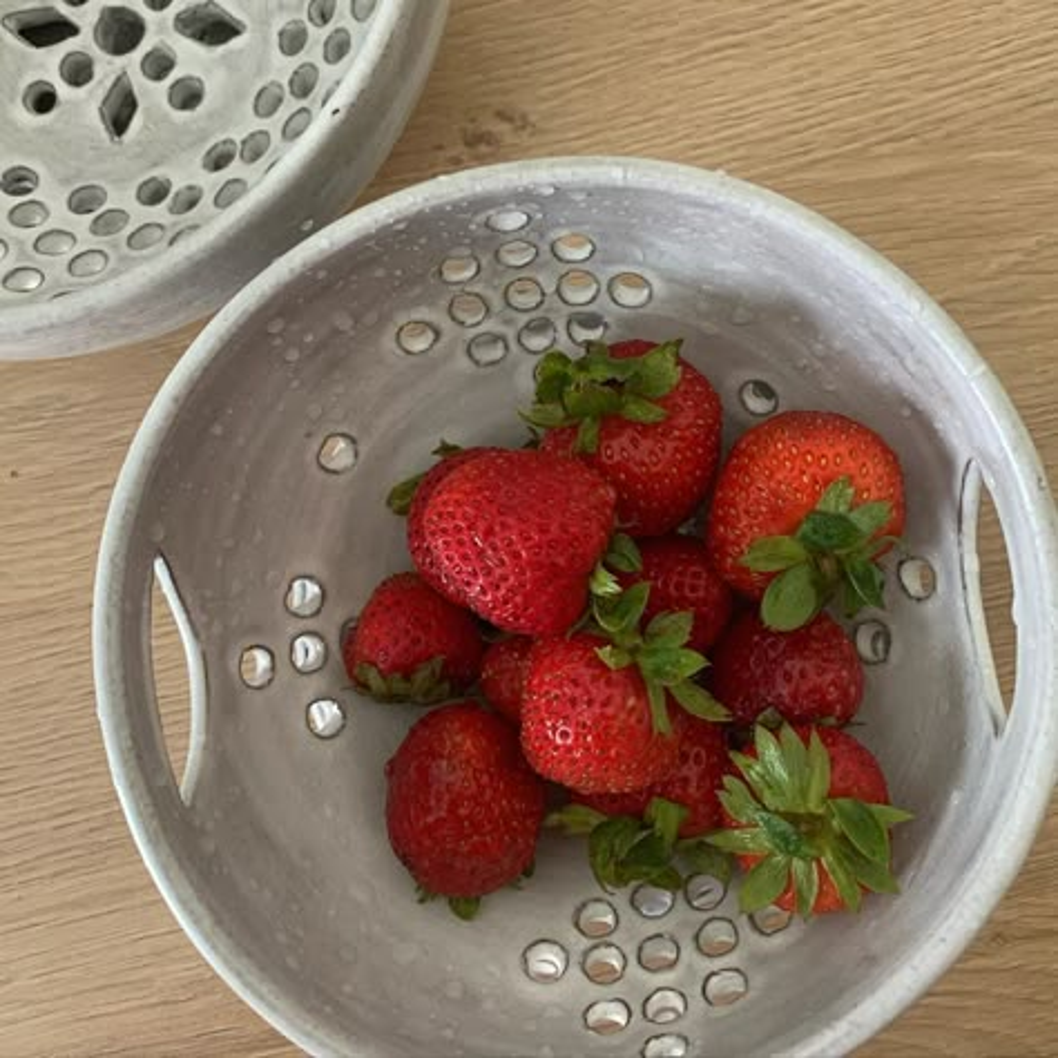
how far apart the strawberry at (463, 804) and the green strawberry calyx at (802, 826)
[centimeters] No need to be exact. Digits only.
8
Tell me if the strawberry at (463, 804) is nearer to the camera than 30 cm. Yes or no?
No.
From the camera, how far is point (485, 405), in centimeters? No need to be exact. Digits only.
58
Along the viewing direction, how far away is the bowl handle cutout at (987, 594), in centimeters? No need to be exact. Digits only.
56
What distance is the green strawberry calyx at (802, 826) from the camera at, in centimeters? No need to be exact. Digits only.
51
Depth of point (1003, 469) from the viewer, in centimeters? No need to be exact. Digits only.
49
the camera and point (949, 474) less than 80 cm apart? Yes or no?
Yes.
